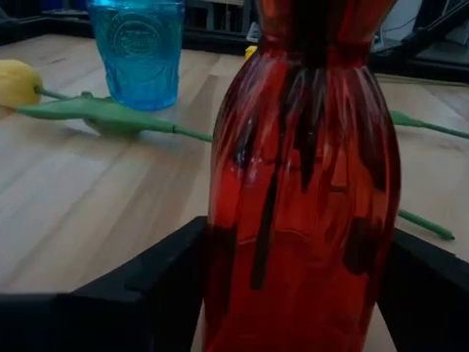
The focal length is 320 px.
Prompt: Need the left-right offset of the yellow tulip at x=7, y=78 wrt the fingertips. Roughly is fine. Write numbers in words.
Response: left by nineteen centimetres

Prompt: Up or down from the gripper's aim in the wrist cam: how far to the yellow tulip at x=7, y=78? Roughly is fine. Write numbers in words.
Response: up by five centimetres

Prompt: Estimate the distance from the camera to the yellow tulip at x=7, y=78. Roughly is fine. Write numbers in words.
Response: twenty-two centimetres

Prompt: Quick sanity check: is the red vase closer than 2.9 centimetres to the end effector tips? True or false?
Response: false

